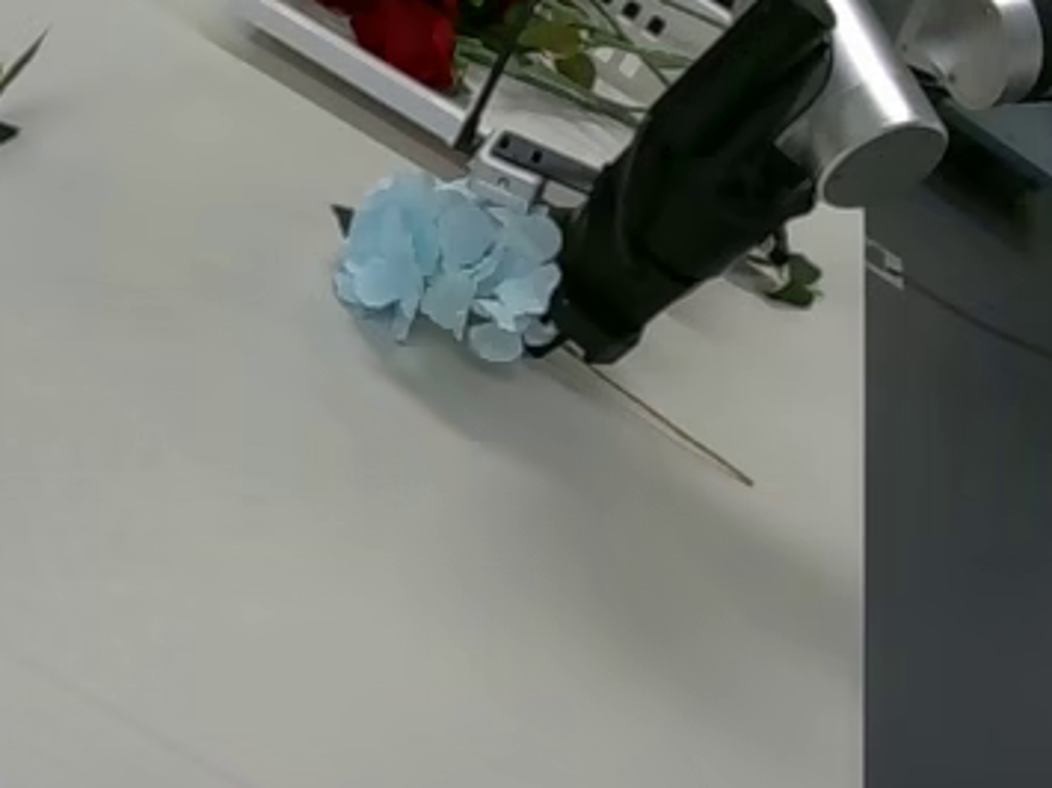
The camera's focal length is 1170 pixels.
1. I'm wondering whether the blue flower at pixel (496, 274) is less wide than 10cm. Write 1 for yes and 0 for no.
1
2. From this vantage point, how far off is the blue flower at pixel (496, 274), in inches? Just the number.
25.4
